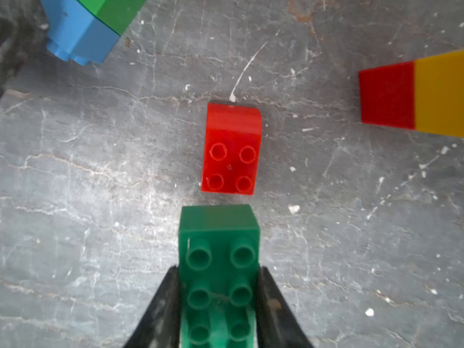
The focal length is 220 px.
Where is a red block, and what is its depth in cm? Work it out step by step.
Location: (234, 122)
Endpoints: (228, 193), (235, 106)
Span in pixels = sqrt((235 - 228)^2 + (193 - 106)^2) = 87 px
Real span ≈ 4.7 cm
Distance from the camera = focal length * real span / span in pixels = 220 * 4.7 / 87 = 11.9 cm
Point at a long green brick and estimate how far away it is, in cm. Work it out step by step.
Location: (219, 230)
Endpoints: (179, 276), (257, 276)
Span in pixels = 257 - 179 = 78 px
Real span ≈ 3.0 cm
Distance from the camera = focal length * real span / span in pixels = 220 * 3.0 / 78 = 8.5 cm
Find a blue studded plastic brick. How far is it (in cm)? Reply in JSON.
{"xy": [83, 39], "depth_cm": 9.9}
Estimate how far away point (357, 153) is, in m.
0.15
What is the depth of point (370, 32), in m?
0.14
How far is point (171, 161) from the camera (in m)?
0.14
